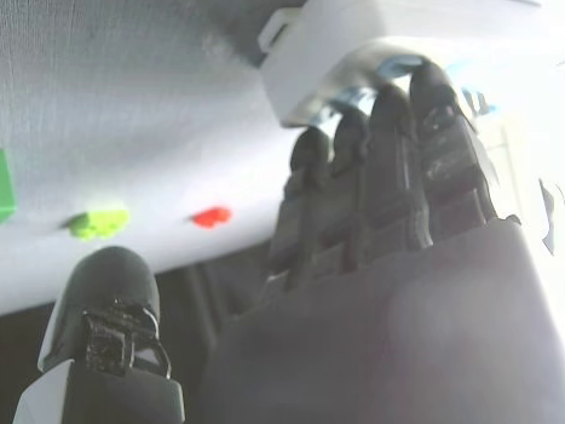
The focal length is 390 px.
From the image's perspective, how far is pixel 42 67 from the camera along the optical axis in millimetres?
120

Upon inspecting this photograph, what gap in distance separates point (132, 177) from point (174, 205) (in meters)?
0.096

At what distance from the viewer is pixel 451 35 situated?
0.126m

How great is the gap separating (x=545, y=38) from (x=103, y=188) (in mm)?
239

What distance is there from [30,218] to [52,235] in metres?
0.054

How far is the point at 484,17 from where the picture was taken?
0.478ft

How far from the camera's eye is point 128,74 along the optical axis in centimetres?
13.8

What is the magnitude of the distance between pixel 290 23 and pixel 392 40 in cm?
3.6

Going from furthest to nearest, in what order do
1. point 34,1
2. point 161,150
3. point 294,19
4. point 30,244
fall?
point 30,244 → point 161,150 → point 294,19 → point 34,1

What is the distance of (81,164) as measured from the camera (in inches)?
7.62

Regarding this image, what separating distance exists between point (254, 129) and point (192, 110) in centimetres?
5.2

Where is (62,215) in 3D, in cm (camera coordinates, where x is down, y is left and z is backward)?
(0.2, 14.0, -25.6)

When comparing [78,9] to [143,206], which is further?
[143,206]

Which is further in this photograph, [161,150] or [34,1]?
[161,150]

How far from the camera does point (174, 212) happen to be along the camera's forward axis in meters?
0.357

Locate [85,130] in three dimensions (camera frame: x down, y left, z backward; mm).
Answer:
(-34, 81, -164)

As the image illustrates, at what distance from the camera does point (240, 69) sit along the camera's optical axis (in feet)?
0.524

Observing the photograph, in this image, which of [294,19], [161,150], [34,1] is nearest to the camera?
[34,1]

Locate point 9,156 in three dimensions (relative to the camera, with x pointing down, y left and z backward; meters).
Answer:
(-0.022, 0.110, -0.162)

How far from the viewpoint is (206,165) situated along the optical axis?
26.1 cm

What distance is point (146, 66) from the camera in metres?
0.137

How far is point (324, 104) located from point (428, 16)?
46 mm

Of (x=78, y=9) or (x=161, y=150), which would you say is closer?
(x=78, y=9)
